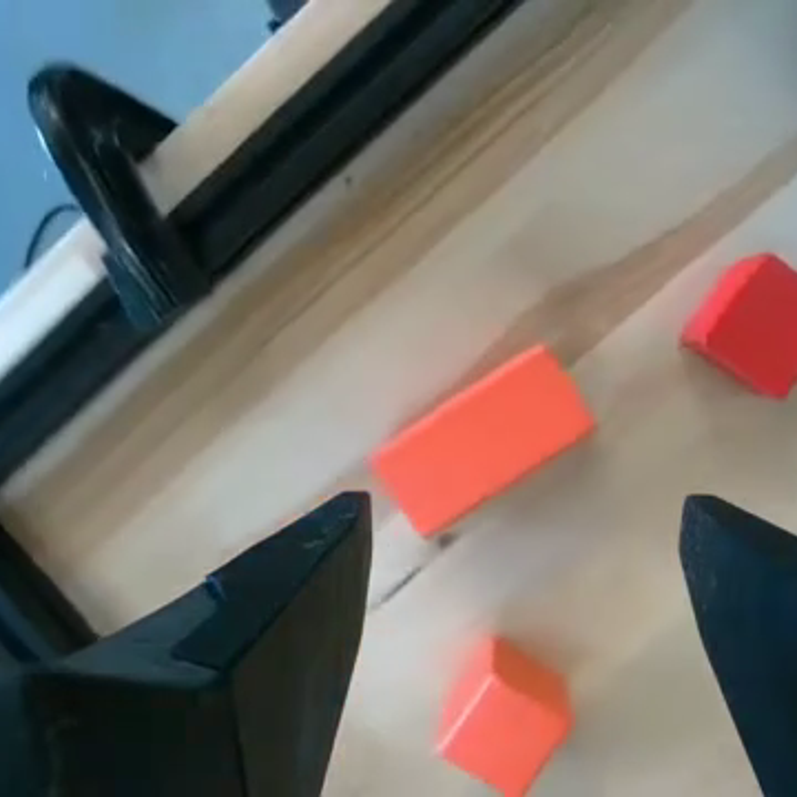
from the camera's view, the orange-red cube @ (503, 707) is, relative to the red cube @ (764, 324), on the left.
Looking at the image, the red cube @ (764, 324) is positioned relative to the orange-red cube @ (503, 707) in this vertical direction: up.
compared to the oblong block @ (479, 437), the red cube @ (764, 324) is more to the right in this shot.
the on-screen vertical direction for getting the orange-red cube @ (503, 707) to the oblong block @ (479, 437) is up
